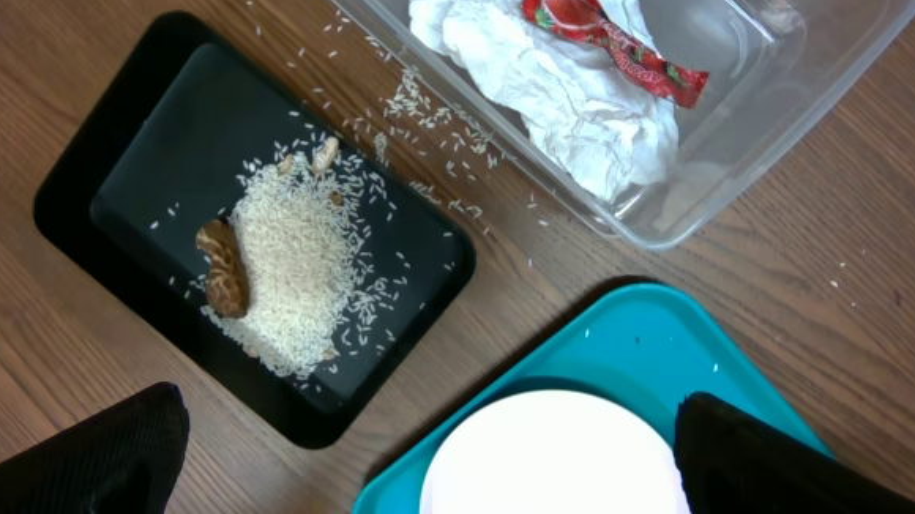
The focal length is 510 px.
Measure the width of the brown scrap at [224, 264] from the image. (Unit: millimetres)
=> 25
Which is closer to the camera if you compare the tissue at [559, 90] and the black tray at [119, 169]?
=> tissue
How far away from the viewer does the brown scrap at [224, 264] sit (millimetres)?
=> 359
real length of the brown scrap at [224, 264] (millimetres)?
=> 72
